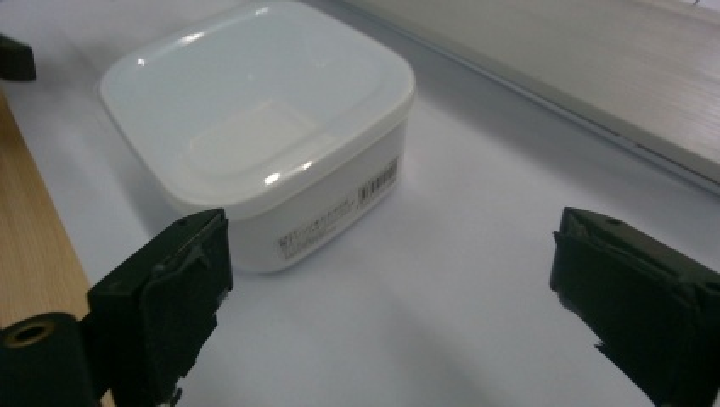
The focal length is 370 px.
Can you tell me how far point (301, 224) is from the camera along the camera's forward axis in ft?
0.514

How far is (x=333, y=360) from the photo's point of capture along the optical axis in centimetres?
15.2

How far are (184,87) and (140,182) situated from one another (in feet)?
0.273

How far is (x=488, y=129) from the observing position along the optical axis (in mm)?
224

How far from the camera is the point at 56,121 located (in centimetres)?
25.2

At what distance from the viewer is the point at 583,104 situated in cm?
21.2

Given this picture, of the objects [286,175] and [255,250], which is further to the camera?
[255,250]

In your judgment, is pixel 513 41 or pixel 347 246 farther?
pixel 513 41

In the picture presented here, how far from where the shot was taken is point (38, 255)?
0.193 metres

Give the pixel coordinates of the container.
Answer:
(255, 144)

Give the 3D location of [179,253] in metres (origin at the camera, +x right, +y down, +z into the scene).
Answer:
(-0.035, 0.010, 0.071)

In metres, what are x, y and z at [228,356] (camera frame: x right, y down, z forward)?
(-0.056, 0.065, 0.156)

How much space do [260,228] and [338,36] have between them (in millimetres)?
100

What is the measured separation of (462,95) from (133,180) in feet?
0.695

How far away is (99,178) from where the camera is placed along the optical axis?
0.219 m

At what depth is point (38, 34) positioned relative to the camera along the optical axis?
32.5cm

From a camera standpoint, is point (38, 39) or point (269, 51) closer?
point (269, 51)

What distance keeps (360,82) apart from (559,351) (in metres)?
0.139
